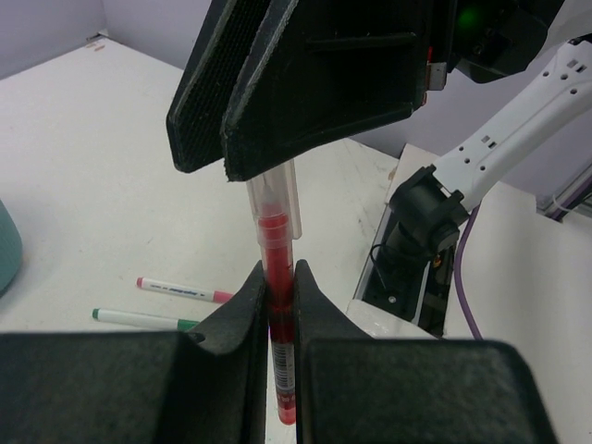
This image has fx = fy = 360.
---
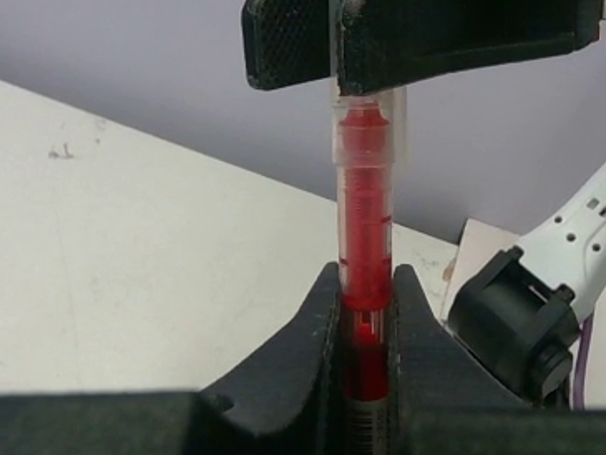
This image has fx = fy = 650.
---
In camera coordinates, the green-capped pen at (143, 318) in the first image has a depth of 39.9 cm.
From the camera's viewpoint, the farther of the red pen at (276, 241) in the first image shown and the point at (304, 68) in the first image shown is the red pen at (276, 241) in the first image shown.
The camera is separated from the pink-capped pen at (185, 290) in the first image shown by 43.4 cm.
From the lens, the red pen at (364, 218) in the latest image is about 11.3 cm away.
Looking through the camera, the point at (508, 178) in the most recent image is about 71.5 cm away.
